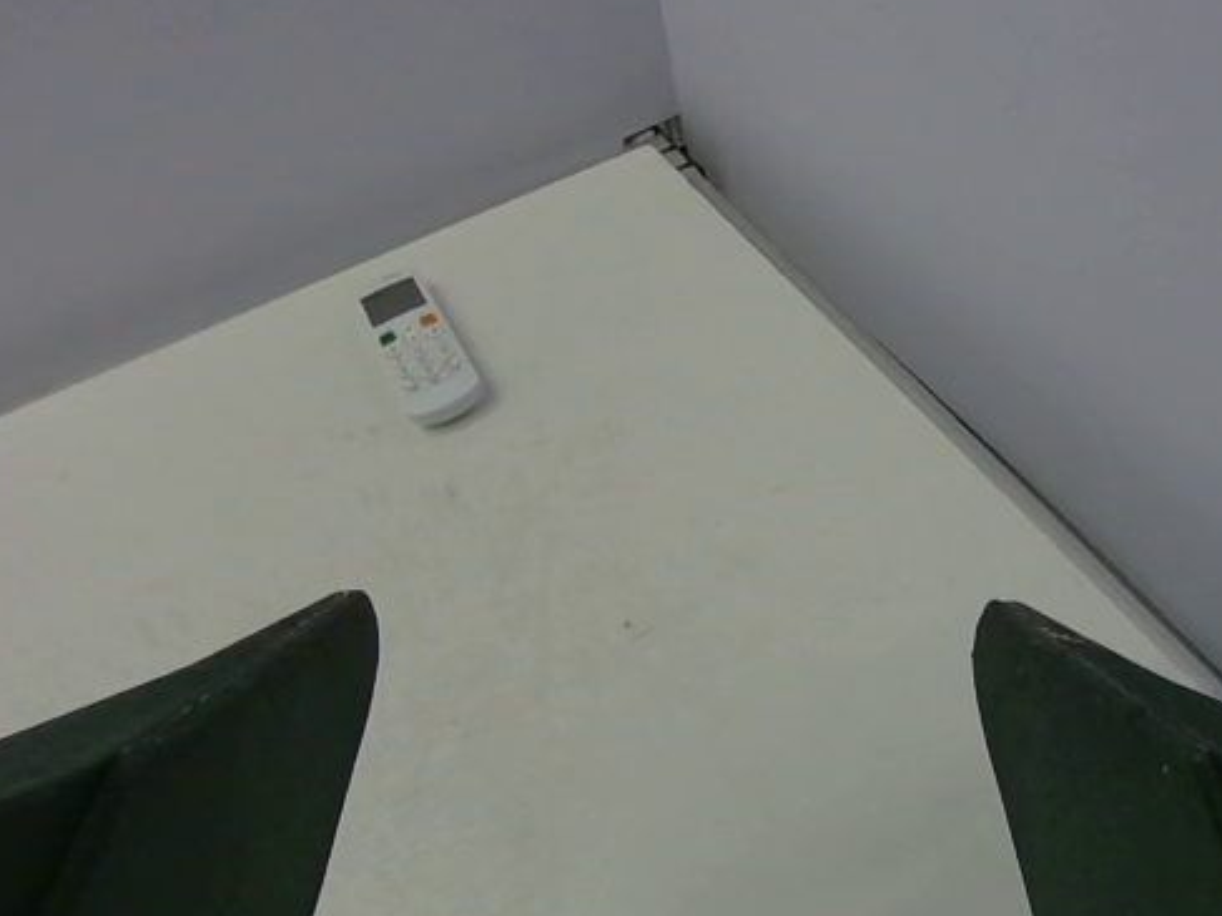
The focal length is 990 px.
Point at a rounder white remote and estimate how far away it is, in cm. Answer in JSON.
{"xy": [420, 347], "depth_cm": 58.1}
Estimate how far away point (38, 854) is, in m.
0.07
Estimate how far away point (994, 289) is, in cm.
46.1
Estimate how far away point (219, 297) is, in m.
0.69
